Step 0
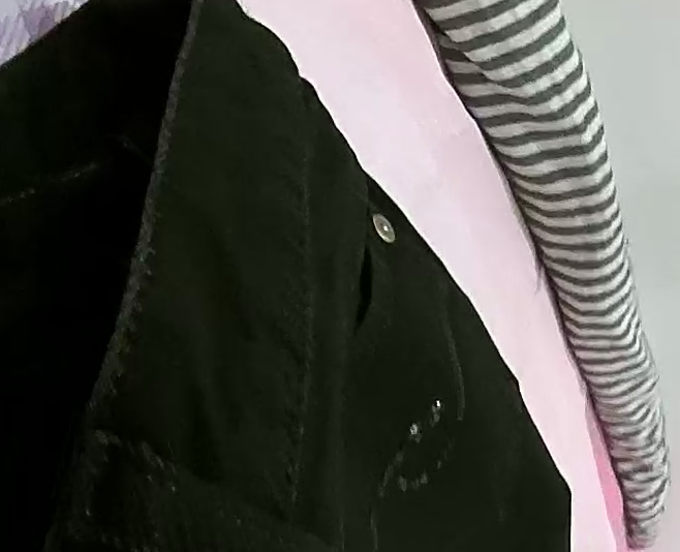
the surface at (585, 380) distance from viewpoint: 25.0 inches
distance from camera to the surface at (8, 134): 5.3 inches
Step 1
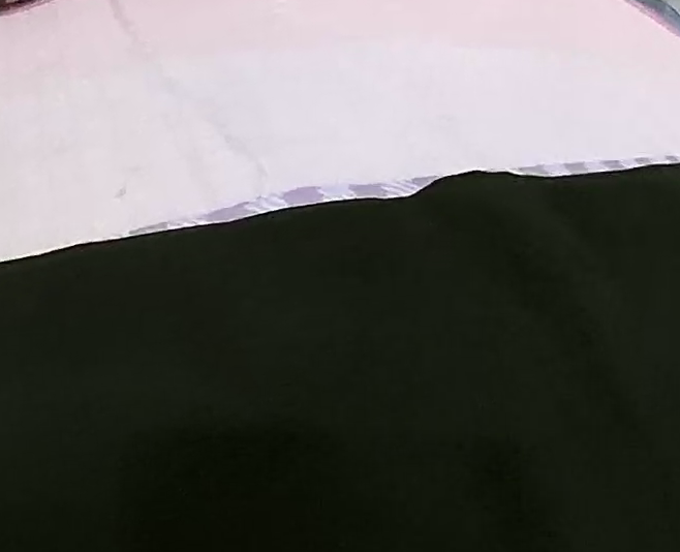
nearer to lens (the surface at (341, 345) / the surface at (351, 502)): The surface at (351, 502)
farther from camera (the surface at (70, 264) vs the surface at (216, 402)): The surface at (70, 264)
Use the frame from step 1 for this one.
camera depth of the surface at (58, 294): 6.4 inches
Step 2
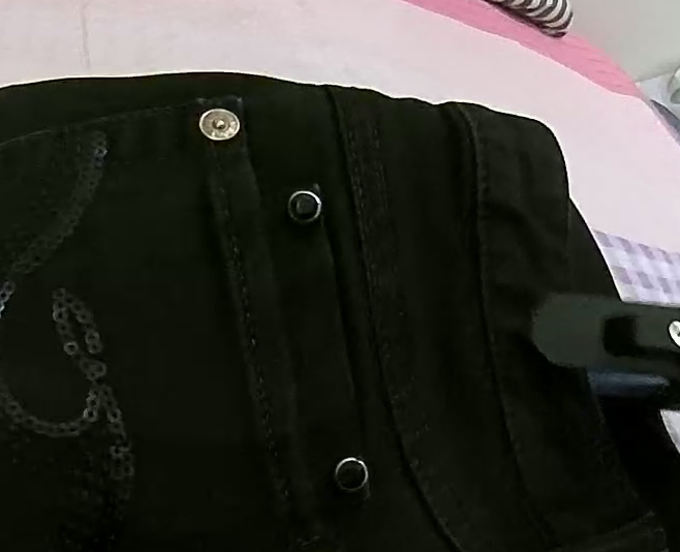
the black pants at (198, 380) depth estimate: 5.2 inches
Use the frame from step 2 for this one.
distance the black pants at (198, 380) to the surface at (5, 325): 1.7 inches
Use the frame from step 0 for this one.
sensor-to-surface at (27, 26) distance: 6.1 inches
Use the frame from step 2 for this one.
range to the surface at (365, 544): 5.2 inches
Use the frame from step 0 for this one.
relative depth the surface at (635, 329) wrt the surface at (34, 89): 17.2 inches
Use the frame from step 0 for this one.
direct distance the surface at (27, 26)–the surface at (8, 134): 1.7 inches
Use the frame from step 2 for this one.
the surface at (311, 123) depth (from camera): 6.5 inches
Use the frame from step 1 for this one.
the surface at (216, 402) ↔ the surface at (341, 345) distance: 1.5 inches
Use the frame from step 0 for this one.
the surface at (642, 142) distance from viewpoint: 24.1 inches
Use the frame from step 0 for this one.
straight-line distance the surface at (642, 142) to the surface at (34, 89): 24.4 inches
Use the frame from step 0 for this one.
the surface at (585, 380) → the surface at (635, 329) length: 3.5 inches
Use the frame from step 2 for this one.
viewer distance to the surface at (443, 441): 5.9 inches
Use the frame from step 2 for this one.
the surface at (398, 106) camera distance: 7.2 inches
